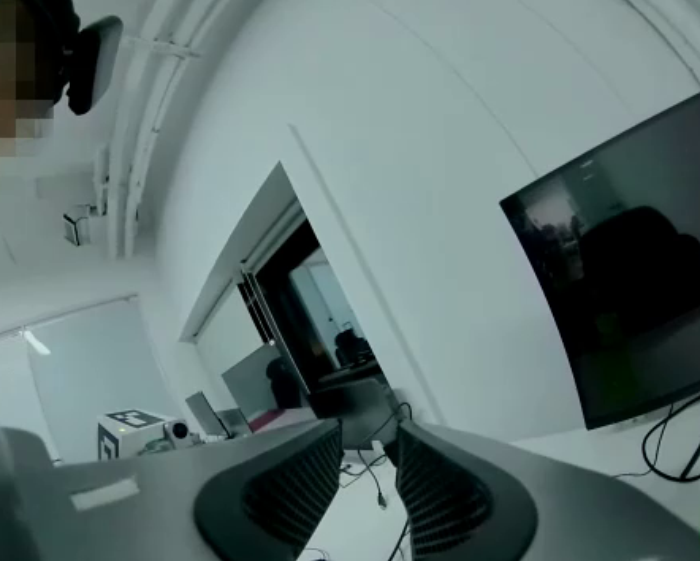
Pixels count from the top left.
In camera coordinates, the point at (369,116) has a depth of 0.617 meters.
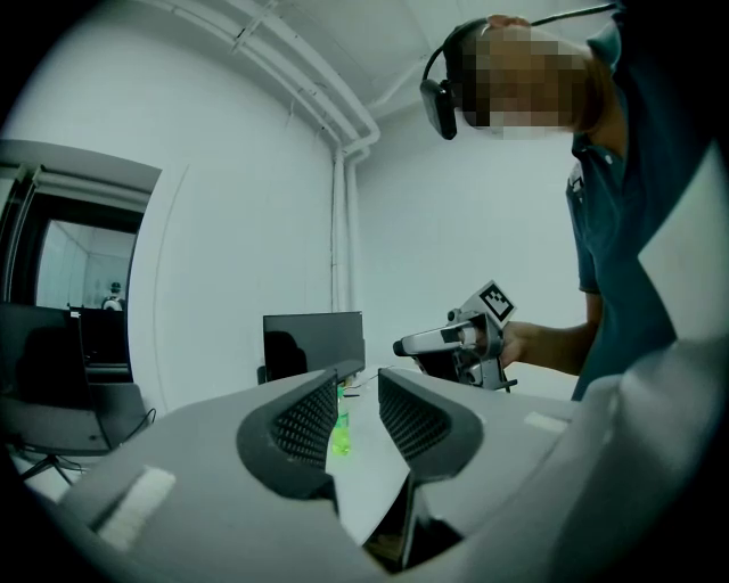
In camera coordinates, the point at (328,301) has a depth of 1.205 meters.
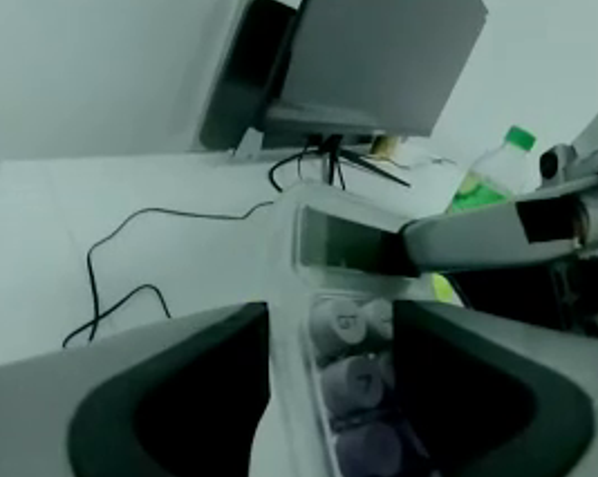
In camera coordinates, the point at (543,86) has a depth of 0.861 meters.
